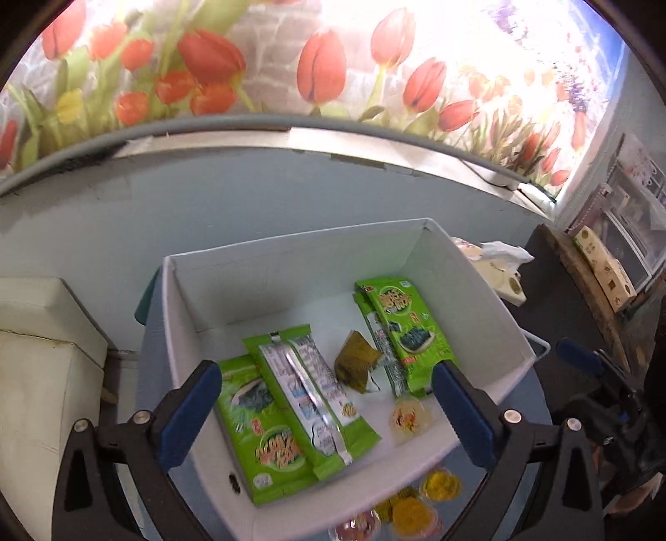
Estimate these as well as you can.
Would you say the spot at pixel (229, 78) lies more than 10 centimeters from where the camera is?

Yes

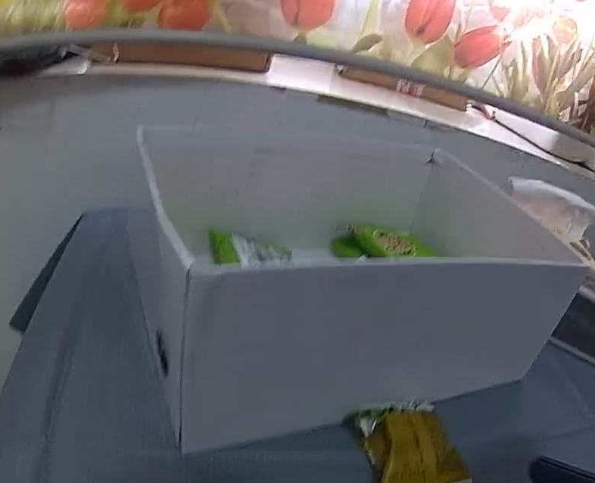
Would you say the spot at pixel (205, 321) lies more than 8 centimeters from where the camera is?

Yes

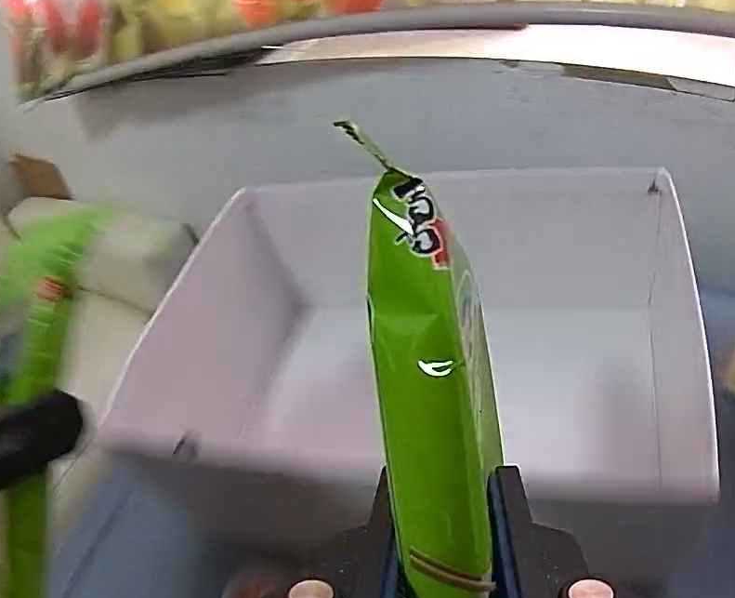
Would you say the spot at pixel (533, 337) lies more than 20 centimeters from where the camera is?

Yes

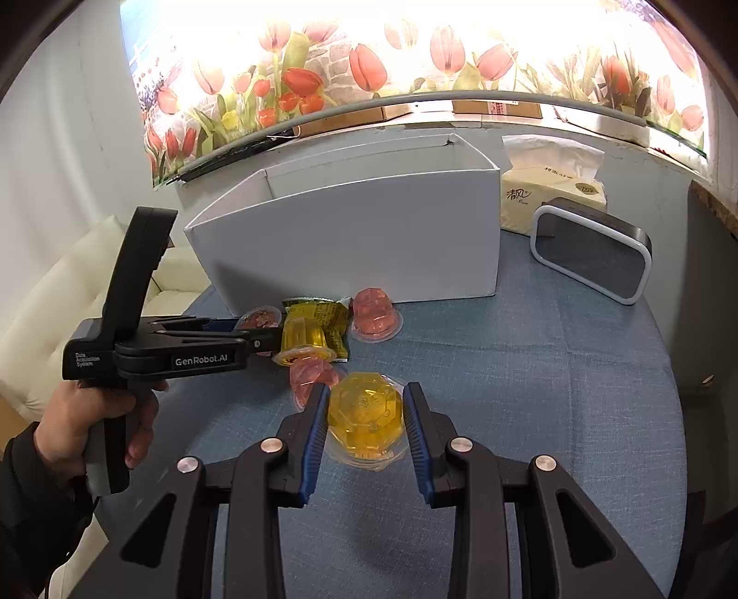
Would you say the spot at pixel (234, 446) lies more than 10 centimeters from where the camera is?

Yes

